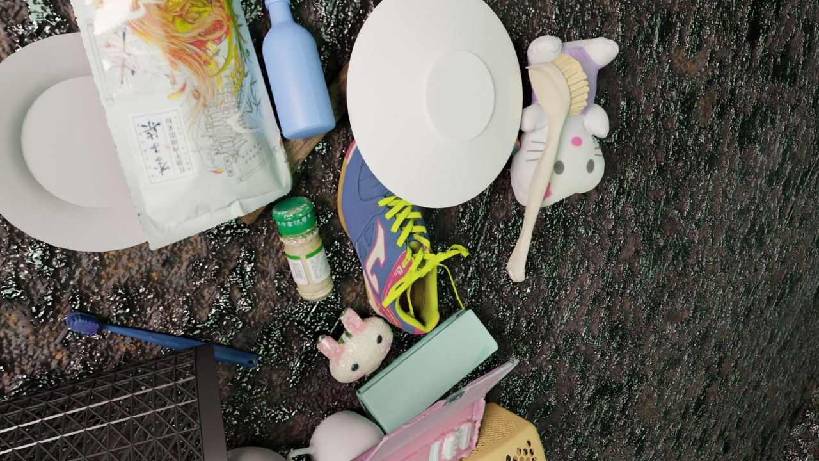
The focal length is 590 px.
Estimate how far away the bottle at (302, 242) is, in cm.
60.2
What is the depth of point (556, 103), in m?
0.654
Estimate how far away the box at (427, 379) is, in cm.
77.3
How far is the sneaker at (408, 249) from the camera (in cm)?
64.4
